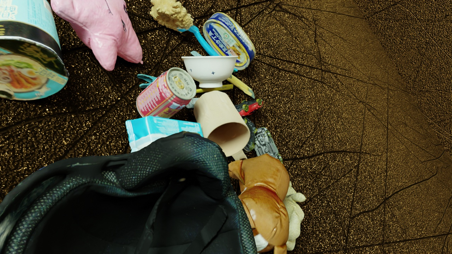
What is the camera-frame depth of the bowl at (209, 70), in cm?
68.1
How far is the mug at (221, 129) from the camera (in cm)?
62.2
